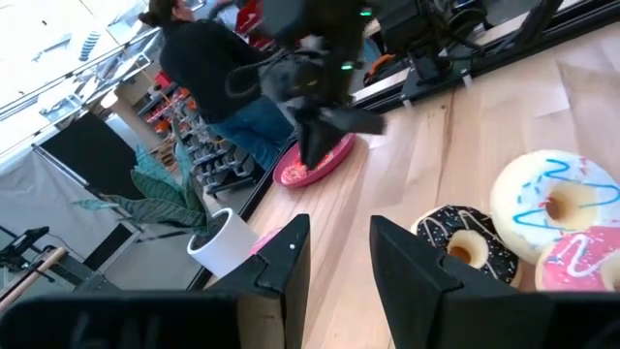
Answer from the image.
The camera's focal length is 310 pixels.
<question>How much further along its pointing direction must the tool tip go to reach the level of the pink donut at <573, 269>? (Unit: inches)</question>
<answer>1.8</answer>
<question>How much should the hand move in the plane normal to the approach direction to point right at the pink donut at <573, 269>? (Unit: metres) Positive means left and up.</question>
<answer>-0.133, -0.050</answer>
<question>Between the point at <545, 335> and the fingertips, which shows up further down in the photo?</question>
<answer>the point at <545, 335></answer>
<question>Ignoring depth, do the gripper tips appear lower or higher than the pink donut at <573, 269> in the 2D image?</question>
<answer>higher</answer>
